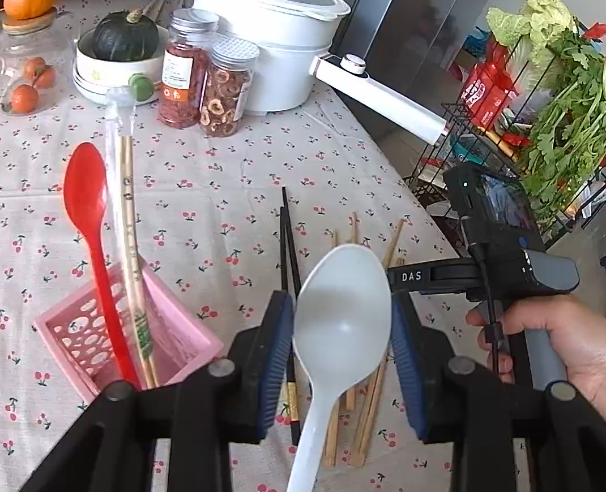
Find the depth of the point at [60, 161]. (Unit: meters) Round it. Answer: I'd say 0.32 metres.
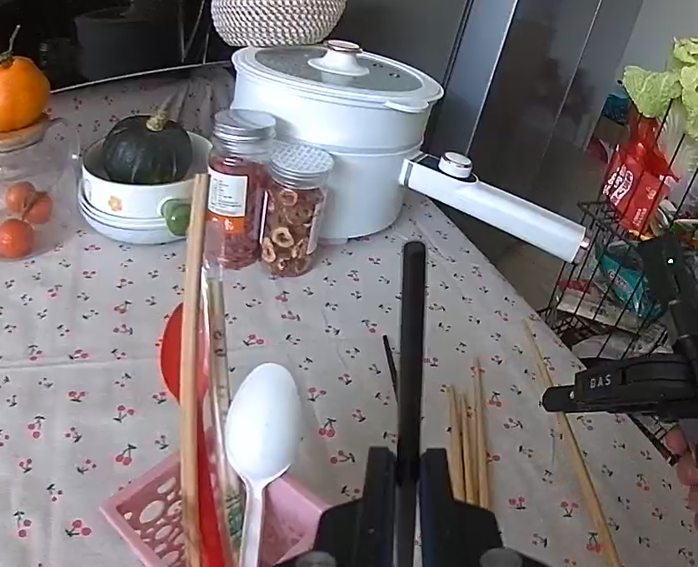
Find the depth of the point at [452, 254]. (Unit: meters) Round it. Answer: I'd say 0.60 metres.
